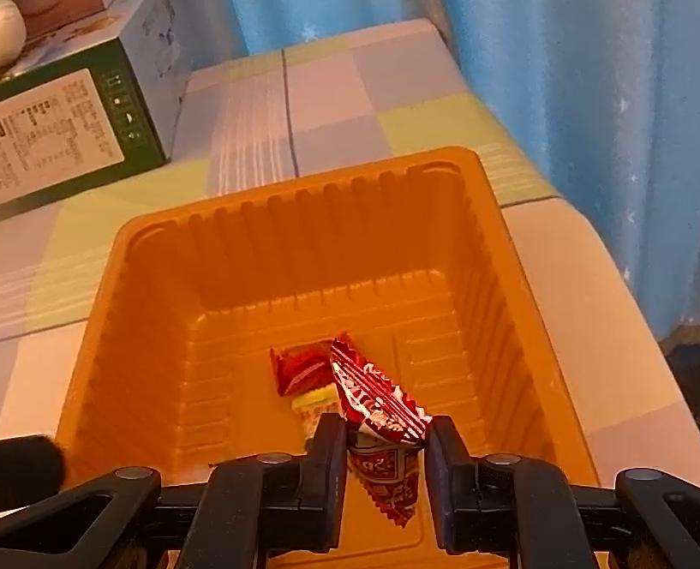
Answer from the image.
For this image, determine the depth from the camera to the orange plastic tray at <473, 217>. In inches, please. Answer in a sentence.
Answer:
From where the picture was taken, the orange plastic tray at <473, 217> is about 12 in away.
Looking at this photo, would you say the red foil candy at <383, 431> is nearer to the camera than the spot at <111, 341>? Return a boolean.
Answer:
true
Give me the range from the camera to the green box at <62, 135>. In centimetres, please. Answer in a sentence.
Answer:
The green box at <62, 135> appears at a camera distance of 52 cm.
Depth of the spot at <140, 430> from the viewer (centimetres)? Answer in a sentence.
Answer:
From where the picture was taken, the spot at <140, 430> is about 30 cm away.
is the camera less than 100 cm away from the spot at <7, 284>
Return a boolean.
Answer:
true
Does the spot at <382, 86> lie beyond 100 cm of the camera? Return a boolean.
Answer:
false
